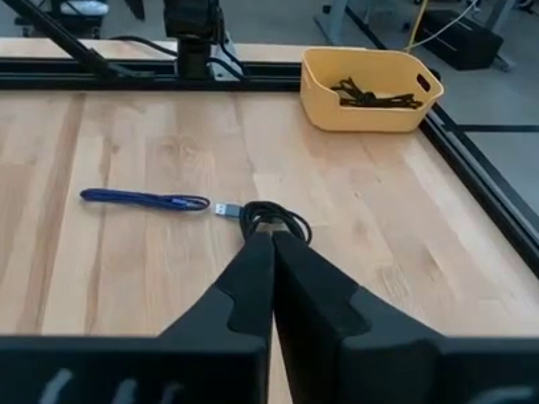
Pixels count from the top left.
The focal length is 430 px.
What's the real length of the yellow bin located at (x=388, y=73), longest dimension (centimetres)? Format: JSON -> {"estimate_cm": 21.1}
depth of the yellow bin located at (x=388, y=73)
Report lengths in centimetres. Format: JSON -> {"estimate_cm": 71.9}
